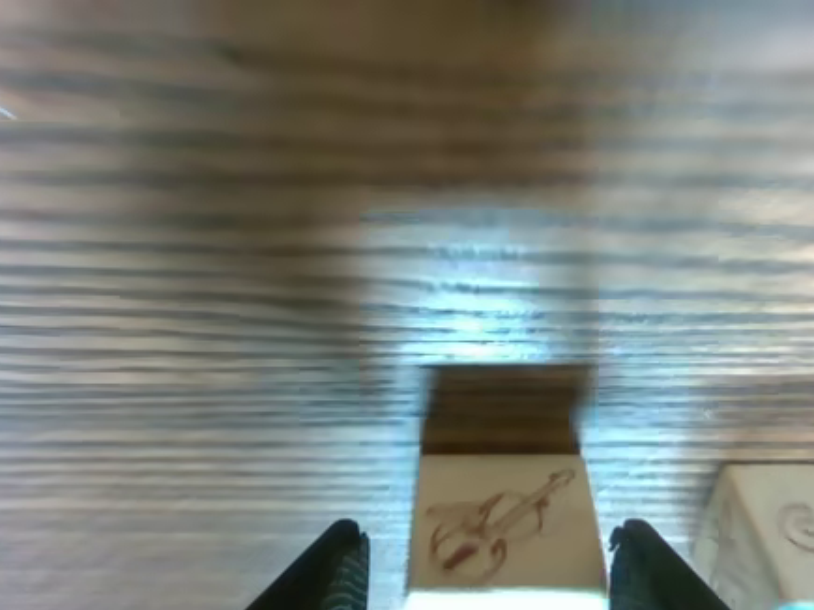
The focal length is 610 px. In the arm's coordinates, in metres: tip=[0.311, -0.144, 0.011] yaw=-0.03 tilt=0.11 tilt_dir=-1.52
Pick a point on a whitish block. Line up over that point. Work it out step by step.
Whitish block: pixel (504, 524)
Where the gripper would land: (474, 553)
Error right in the image ≈ 0.005 m
Error up in the image ≈ 0.005 m
Image right, in the arm's axes = (cos(yaw), sin(yaw)) = (cos(-0.03), sin(-0.03)) = (1.000, -0.030)
Image up, in the arm's axes = (-sin(yaw), cos(yaw)) = (0.030, 1.000)
Move = error right · image right + error up · image up = 0.005 · (1.000, -0.030) + 0.005 · (0.030, 1.000) = (0.005, 0.005) m
Goal = tip + move = (0.311, -0.144) + (0.005, 0.005) = (0.316, -0.139) m
Length of the move = √(0.005² + 0.005²) = 0.007 m
Lined up before the move (within 0.02 m)? 0.007 < 0.02, so yes
